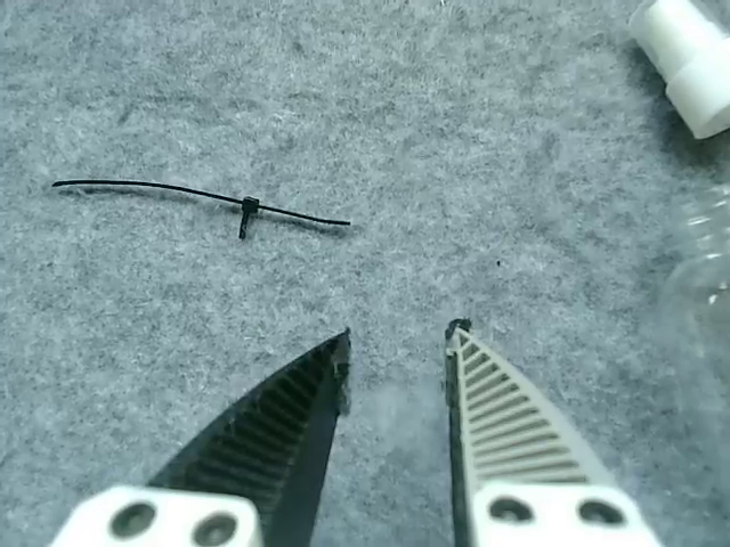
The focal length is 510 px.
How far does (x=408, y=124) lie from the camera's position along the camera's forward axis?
0.551 feet

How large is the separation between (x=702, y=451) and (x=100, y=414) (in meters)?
0.185

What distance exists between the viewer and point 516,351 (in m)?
0.154

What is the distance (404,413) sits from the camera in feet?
0.517

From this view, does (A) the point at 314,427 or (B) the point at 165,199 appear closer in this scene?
(A) the point at 314,427

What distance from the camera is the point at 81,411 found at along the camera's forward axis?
0.176 meters

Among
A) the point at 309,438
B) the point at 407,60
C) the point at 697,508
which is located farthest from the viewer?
the point at 407,60

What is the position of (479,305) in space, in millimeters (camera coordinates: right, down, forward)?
(35, 10, 158)

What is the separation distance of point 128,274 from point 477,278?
0.388ft

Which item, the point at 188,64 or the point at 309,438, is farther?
the point at 188,64

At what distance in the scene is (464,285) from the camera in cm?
15.9

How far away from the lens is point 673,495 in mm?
143

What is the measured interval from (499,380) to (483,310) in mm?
47

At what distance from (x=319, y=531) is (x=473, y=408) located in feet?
0.273

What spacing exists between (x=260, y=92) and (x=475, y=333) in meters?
0.109

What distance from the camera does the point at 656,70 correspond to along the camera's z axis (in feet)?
0.517

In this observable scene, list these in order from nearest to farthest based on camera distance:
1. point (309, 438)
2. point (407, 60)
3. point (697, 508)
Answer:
point (309, 438)
point (697, 508)
point (407, 60)

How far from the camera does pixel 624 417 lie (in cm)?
14.8

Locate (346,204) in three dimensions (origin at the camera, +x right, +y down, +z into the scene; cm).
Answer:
(-0.6, -2.2, 16.8)

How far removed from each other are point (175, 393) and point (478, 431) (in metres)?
0.112

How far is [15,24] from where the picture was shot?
0.656ft

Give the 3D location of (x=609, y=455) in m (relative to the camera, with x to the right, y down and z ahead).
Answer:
(0.070, 0.052, 0.147)
